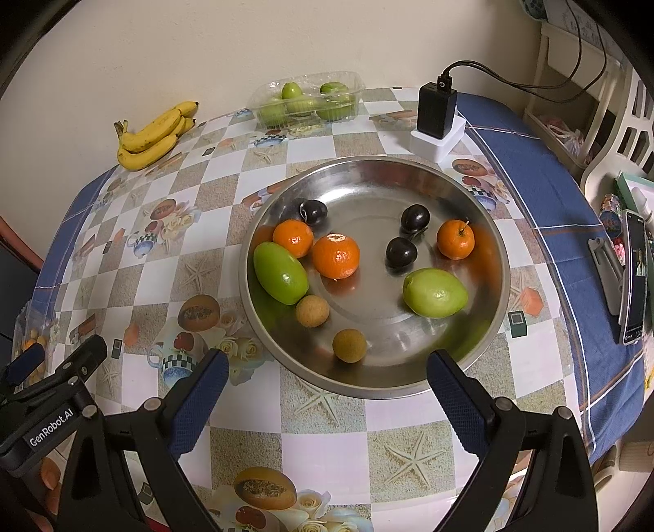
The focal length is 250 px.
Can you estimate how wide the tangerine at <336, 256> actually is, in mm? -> 39
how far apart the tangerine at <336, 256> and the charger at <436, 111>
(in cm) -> 22.1
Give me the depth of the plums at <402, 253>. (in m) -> 0.207
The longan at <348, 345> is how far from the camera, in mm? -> 179
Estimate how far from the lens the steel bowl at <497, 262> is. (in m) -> 0.180
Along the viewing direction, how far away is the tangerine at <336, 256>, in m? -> 0.198
